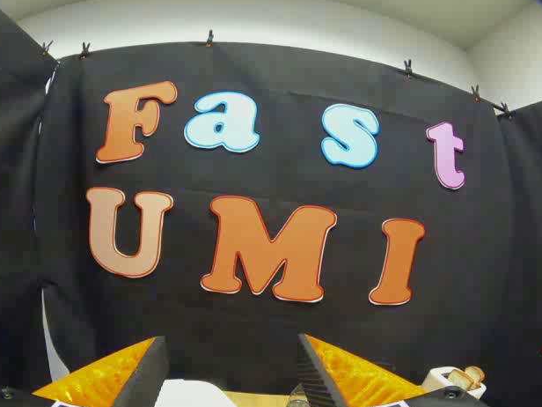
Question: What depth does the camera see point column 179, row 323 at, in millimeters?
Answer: 745 millimeters

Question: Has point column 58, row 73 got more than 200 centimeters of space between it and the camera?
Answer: No

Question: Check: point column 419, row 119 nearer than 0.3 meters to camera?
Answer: No

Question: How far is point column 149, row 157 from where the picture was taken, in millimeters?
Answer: 806 millimeters

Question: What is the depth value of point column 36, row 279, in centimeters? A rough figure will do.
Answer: 71 centimeters

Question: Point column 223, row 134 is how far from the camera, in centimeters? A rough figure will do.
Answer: 81 centimeters

